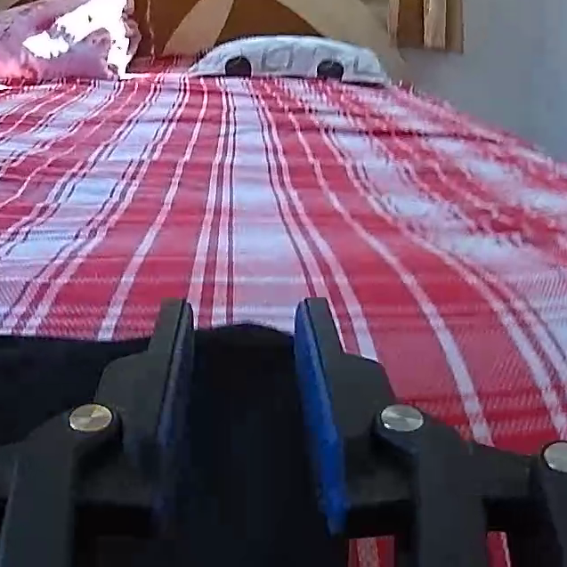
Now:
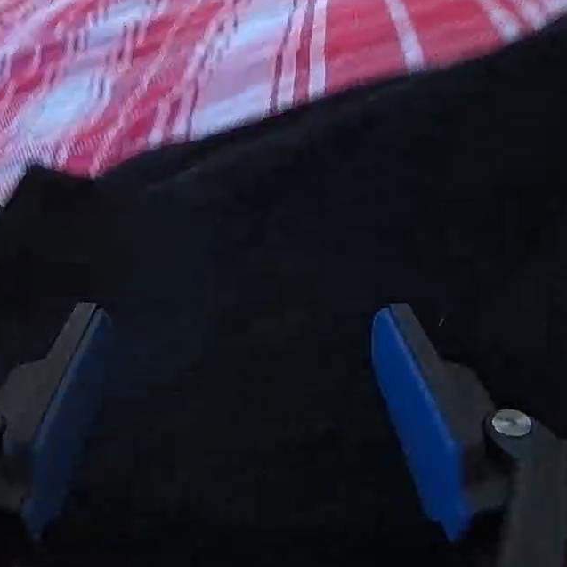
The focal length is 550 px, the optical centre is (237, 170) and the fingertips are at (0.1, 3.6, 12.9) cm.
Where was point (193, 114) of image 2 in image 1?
out of view
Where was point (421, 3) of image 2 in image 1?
[154, 275]
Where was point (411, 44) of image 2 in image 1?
[114, 313]
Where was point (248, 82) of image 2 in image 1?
out of view
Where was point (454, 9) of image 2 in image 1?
[168, 290]
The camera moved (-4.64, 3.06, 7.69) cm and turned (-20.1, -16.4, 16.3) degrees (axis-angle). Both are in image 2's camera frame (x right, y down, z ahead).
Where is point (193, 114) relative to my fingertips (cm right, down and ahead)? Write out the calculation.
Same point in image 1: out of view, so can't triangulate
Depth ≈ 26.6 cm
Right of the camera = (x - centre x) * depth / focal length = (193 - 237) * 26.6 / 550 = -2.1 cm
Down from the camera = (y - centre y) * depth / focal length = (114 - 170) * 26.6 / 550 = -2.7 cm
Offset = (right, down, depth) - fingertips = (-2.1, -2.7, 26.6) - (0.1, 3.6, 12.9) = (-2.2, -6.3, 13.7) cm
Is that point where the fingertips would close? no
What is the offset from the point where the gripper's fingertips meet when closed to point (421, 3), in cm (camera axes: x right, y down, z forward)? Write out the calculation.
Same point in image 1: (154, 275)
Lens distortion: too large to triangulate
Depth ≈ 25.3 cm
Right of the camera ≈ 9.1 cm
Down from the camera ≈ -8.3 cm
Offset = (right, down, depth) - fingertips = (9.1, -8.3, 25.3) - (0.1, 3.6, 12.9) = (9.0, -11.9, 12.4) cm
Is that point where the fingertips would close? no
